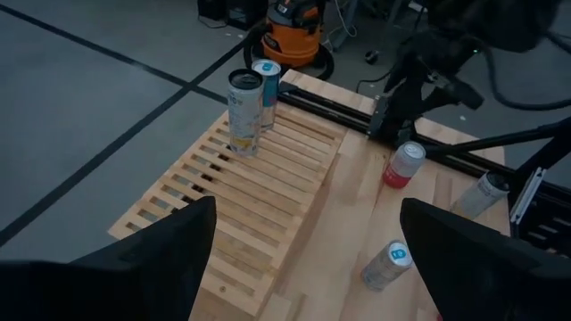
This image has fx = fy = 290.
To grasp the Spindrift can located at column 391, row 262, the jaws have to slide right.
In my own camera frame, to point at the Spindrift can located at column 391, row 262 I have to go down.
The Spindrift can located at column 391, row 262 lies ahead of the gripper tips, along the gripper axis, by thirty-one centimetres.
